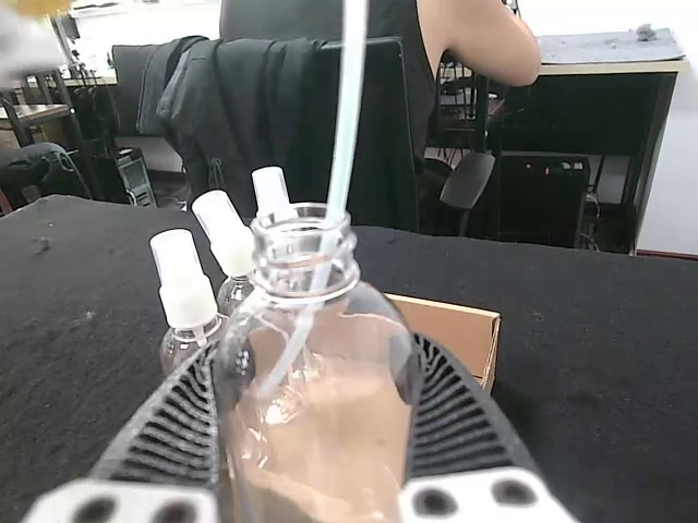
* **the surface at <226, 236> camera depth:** 257 millimetres.
